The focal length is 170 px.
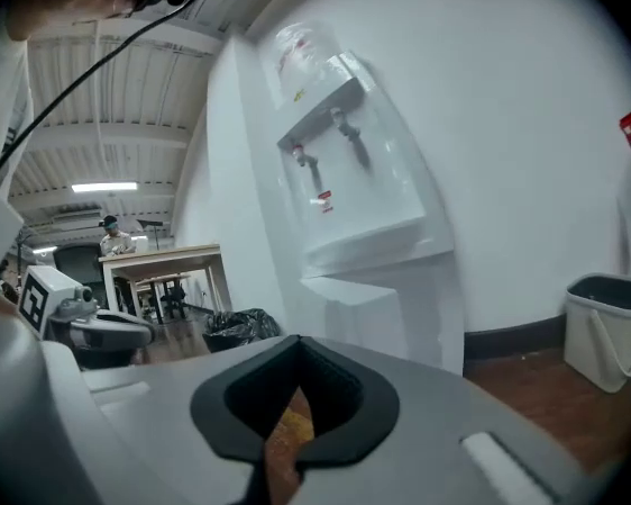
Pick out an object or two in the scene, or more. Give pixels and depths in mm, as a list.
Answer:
- door (360, 296): 341 mm
- wooden table (161, 259): 926 mm

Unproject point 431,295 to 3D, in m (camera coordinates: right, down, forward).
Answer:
(0.195, 0.070, 0.252)

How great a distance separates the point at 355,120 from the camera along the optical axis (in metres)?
0.279

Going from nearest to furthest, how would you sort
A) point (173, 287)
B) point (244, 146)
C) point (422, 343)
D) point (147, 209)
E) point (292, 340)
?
point (292, 340)
point (422, 343)
point (244, 146)
point (173, 287)
point (147, 209)

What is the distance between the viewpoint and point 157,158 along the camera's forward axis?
7.519 ft

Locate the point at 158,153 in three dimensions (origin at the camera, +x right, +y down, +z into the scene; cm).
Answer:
(-294.2, -193.7, 220.8)

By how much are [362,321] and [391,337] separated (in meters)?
0.069

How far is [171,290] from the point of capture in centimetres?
257.3

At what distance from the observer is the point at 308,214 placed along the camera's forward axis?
385 mm

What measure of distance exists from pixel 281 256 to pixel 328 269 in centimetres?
27.7

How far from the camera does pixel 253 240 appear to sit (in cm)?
65.6

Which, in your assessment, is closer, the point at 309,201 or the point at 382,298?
the point at 382,298

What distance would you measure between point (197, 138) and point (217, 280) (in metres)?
2.177

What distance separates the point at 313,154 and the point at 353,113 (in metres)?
0.122

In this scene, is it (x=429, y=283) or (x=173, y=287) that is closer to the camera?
(x=429, y=283)

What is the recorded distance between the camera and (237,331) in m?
0.437

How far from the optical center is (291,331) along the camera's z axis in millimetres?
557

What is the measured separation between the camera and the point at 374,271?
31.6 centimetres
